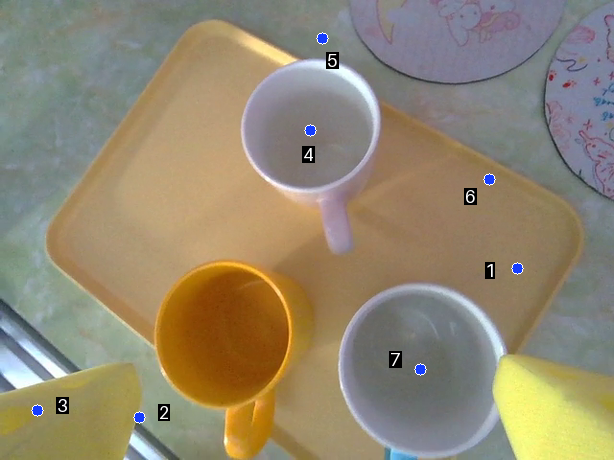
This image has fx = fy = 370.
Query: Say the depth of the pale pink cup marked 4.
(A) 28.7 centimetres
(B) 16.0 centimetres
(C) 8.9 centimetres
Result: A
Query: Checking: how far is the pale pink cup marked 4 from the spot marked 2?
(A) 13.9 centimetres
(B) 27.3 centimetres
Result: B
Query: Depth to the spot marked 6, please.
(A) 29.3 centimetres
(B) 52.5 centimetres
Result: A
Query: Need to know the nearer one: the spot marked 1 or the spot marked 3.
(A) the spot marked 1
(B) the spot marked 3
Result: B
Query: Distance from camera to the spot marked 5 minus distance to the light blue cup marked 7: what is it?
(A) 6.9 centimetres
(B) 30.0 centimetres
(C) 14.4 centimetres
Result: A
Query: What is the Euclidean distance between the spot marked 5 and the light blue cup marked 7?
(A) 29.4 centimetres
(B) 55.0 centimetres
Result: A
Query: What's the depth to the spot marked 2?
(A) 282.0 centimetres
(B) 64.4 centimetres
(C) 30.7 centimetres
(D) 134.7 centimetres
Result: C
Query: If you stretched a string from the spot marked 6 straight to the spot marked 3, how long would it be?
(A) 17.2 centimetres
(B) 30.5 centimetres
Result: B
